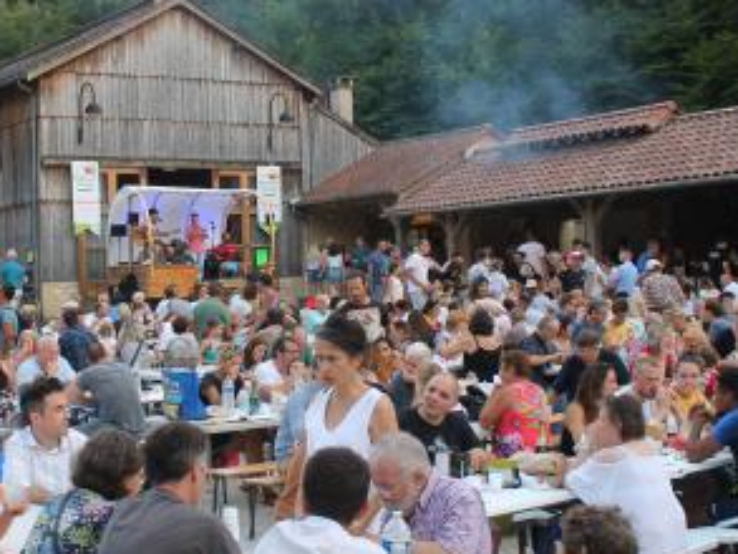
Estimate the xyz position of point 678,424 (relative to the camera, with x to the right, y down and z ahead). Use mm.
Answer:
(2051, 976, 9404)

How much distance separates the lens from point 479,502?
17.2ft

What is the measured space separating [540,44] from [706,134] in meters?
19.8

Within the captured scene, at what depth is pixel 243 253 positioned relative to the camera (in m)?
30.5

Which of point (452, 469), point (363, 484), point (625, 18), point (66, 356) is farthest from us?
point (625, 18)

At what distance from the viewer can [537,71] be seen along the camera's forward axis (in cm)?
4189

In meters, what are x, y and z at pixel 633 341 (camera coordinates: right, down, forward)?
(2.46, 0.59, 13.13)

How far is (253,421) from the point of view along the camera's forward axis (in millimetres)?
10387

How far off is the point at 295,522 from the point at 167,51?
91.7 feet

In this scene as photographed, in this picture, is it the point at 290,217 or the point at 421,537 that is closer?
the point at 421,537

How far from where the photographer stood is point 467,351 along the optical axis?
11.6m

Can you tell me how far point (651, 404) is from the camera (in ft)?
30.2

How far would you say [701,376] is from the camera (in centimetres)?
1023

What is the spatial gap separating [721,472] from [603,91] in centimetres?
3377

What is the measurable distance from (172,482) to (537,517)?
309cm

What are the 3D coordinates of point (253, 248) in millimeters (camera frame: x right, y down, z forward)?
(-2622, -654, 30848)

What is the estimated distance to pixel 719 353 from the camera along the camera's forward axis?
1313 cm

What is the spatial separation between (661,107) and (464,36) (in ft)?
71.6

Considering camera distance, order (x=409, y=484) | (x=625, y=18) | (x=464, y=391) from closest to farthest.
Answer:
(x=409, y=484)
(x=464, y=391)
(x=625, y=18)

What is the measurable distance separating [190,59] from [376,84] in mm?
17850

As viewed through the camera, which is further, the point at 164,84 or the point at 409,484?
the point at 164,84

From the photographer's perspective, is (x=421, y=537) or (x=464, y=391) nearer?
(x=421, y=537)

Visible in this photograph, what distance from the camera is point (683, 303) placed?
16.6 metres
